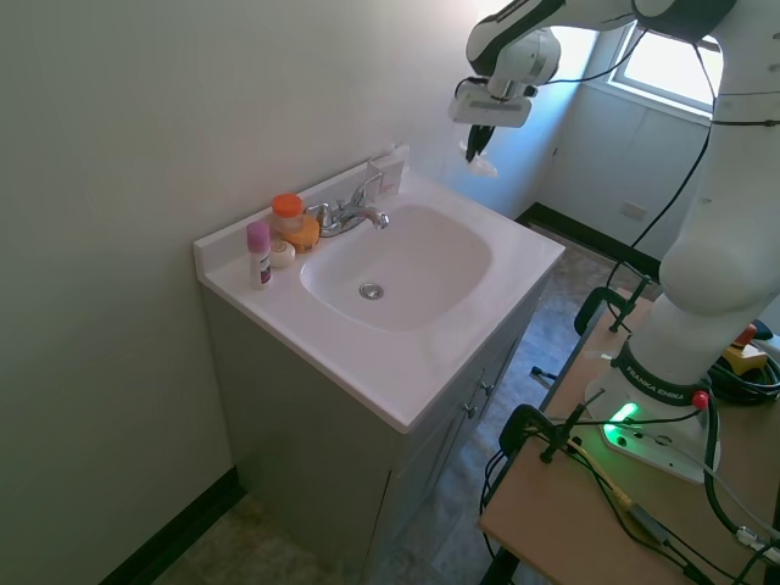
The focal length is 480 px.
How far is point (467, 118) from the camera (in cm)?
105.7
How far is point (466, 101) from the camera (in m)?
1.025
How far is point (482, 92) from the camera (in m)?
1.022
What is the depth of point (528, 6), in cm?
76.0
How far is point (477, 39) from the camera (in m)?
0.870
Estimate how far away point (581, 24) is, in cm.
73.3
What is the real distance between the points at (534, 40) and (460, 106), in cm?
20.1
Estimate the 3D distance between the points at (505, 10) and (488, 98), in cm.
23.4
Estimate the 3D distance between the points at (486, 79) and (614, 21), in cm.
33.8
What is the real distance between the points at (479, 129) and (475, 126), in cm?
1.4
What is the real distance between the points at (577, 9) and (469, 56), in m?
0.226
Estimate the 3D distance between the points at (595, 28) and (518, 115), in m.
0.362
